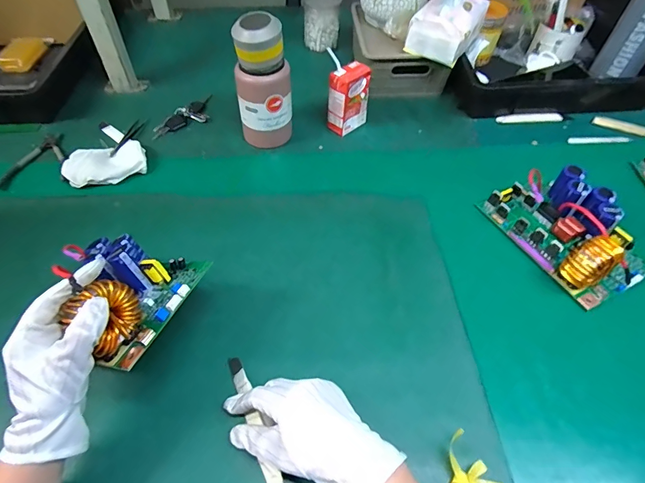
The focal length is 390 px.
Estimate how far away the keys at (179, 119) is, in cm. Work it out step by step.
Opposite edges: (153, 138), (211, 95)
Actual size ≈ 13.8 cm
Size in the image = √((211 − 153)² + (138 − 95)²) = 72 px
Depth = focal length × actual size / size in the image = 390 × 13.8 / 72 = 74.8 cm
